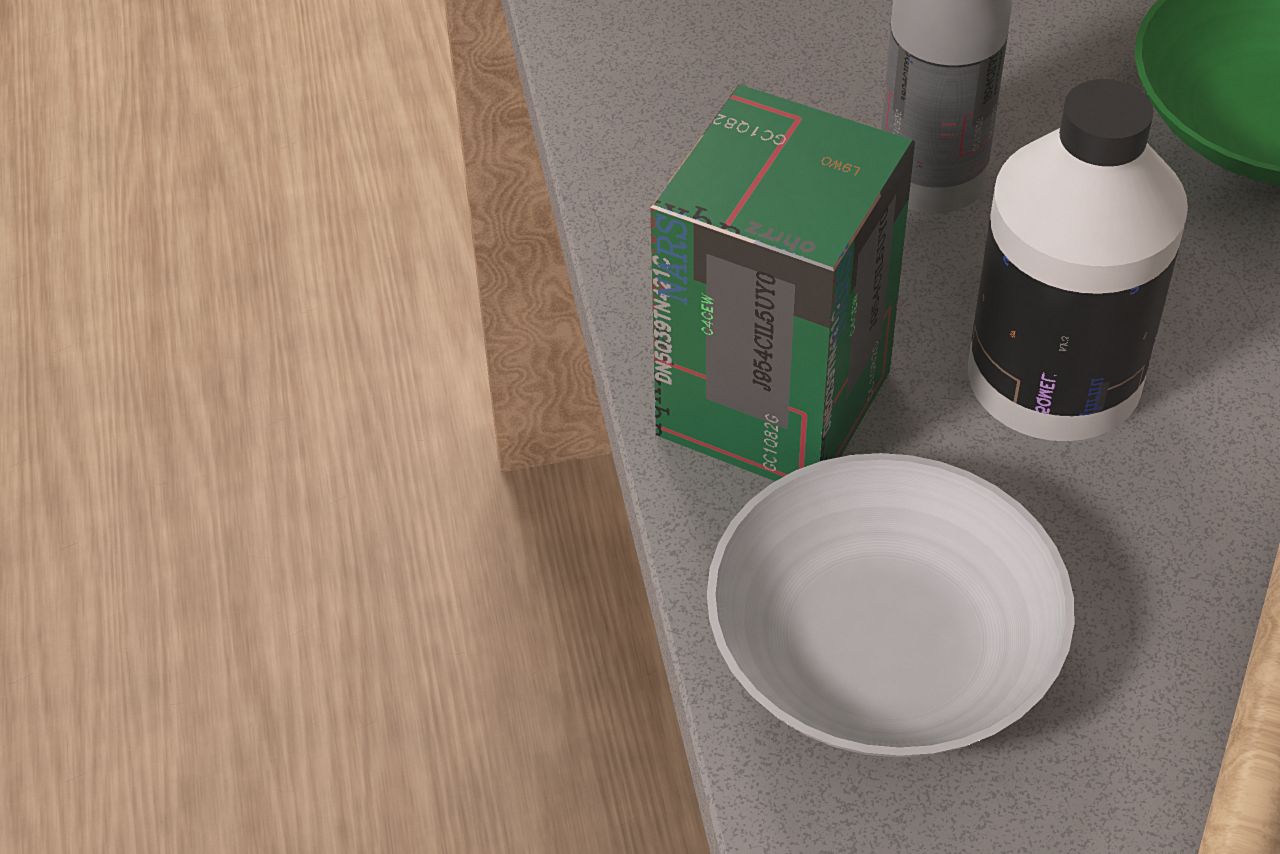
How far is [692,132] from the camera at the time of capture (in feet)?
2.987

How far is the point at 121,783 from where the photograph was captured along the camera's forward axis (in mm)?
1529

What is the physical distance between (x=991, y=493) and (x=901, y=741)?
0.332ft

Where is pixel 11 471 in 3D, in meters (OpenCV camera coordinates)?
(-0.517, 0.037, 1.717)

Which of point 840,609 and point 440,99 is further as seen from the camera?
point 440,99

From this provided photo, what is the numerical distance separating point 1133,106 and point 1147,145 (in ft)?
0.072

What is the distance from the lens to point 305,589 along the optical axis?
1.636 meters

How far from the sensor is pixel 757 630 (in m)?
0.733

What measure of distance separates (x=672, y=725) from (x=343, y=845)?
25.5 cm

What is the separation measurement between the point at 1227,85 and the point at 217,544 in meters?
0.987

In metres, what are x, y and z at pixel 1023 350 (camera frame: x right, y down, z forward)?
(0.141, -0.028, 0.767)

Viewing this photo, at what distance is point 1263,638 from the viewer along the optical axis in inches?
28.11

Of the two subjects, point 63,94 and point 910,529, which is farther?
point 63,94

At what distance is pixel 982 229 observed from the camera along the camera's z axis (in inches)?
34.22

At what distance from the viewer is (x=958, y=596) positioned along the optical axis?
747 millimetres

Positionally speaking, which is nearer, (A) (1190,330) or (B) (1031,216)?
(B) (1031,216)

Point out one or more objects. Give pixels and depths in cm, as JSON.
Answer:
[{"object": "bowl", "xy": [890, 604], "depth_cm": 74.6}, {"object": "bottle", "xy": [1076, 269], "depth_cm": 72.5}]

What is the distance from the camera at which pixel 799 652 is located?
734 millimetres
